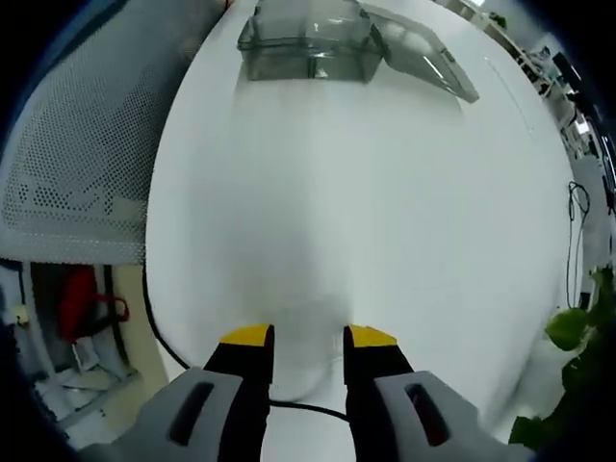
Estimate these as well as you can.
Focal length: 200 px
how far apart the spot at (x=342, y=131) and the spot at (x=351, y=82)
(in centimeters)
6.0 cm
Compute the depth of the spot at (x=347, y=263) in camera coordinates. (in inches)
5.0 in
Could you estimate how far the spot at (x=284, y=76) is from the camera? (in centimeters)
13.2 cm
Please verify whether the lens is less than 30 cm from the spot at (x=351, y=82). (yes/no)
Yes
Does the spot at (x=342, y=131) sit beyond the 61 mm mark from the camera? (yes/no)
Yes
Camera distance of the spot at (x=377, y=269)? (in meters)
0.127 m
